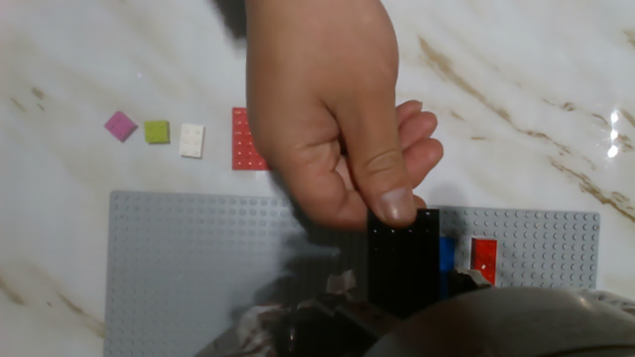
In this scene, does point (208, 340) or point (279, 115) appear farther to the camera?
point (208, 340)

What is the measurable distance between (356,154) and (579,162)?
0.250m

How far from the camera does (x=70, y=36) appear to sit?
1.109 ft

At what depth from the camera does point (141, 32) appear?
13.41 inches

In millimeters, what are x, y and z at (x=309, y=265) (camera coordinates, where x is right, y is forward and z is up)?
(-12, 349, -65)

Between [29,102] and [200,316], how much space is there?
206mm

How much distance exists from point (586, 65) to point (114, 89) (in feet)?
1.207

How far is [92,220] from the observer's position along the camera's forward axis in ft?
1.119

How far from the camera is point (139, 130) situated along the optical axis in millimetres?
342

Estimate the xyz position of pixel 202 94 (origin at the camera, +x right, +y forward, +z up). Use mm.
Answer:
(-93, 344, 66)

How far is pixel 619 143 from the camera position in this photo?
0.361m

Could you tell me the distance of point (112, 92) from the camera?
0.340 m

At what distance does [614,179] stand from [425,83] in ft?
0.561

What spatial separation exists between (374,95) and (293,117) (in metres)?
0.036

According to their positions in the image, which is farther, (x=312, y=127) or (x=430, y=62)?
(x=430, y=62)

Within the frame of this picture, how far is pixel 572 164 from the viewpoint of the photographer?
1.178 ft

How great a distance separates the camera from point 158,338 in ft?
1.129

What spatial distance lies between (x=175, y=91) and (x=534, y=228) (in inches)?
11.78

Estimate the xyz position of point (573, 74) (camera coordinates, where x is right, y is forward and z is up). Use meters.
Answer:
(0.198, 0.358, 0.085)

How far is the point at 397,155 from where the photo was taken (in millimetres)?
196

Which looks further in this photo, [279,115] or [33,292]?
[33,292]
